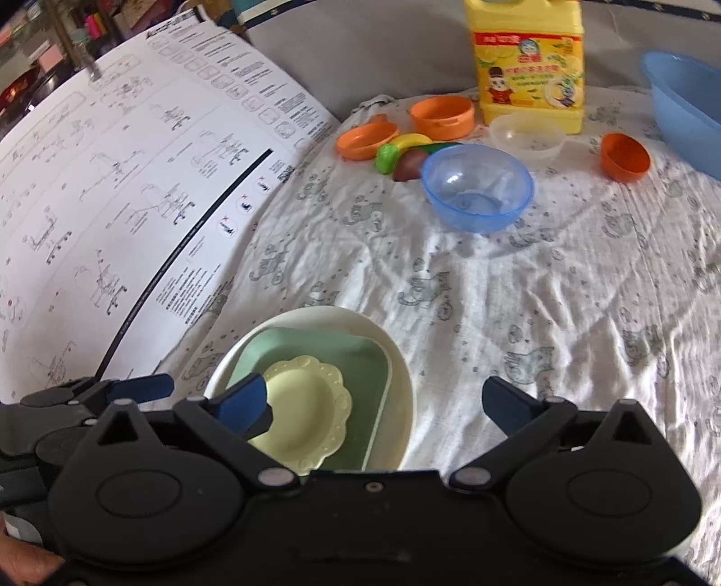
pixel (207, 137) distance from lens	43.7 centimetres
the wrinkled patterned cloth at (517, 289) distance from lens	25.1 centimetres
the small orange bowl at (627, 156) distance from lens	27.7 centimetres
